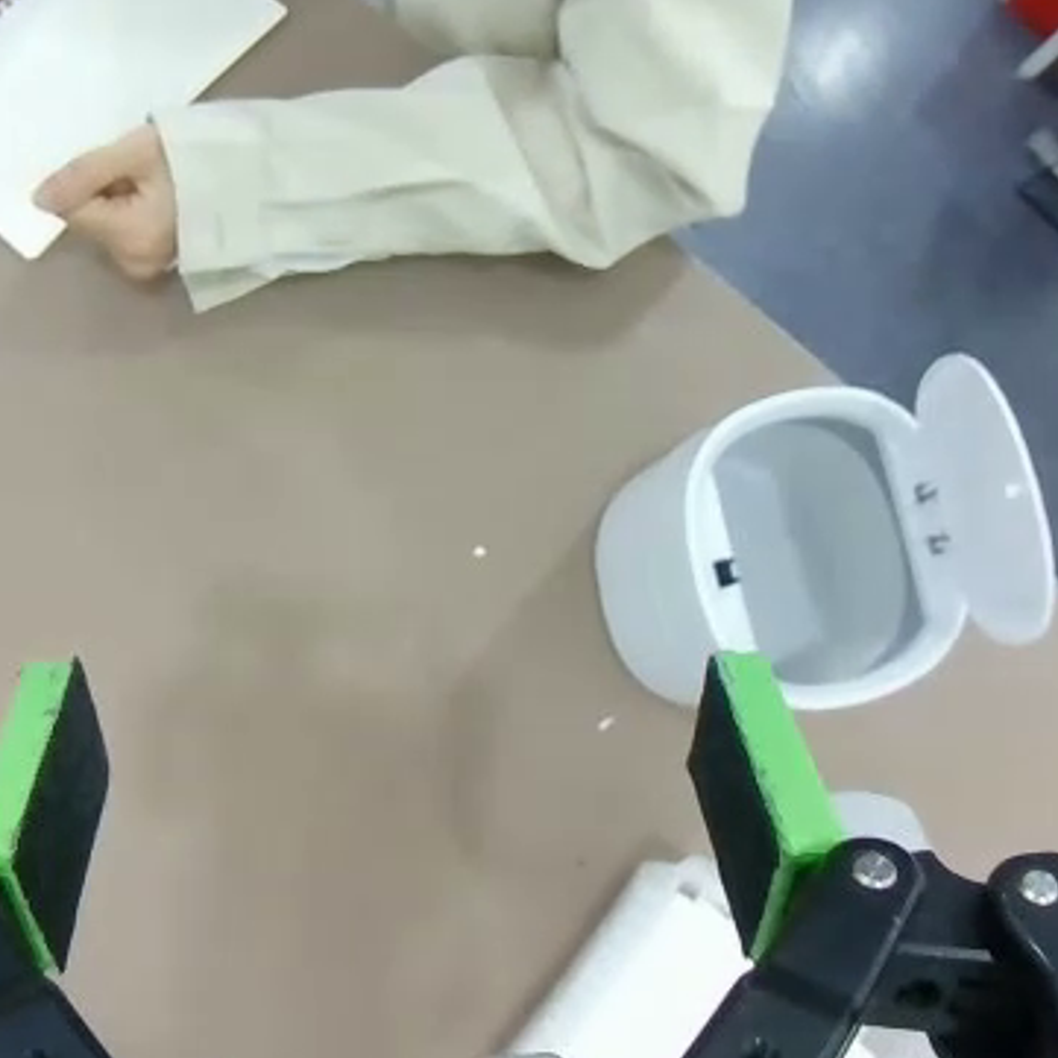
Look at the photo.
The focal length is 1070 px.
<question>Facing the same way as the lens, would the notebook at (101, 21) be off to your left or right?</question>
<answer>Left.</answer>
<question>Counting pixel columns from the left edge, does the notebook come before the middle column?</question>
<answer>Yes.</answer>
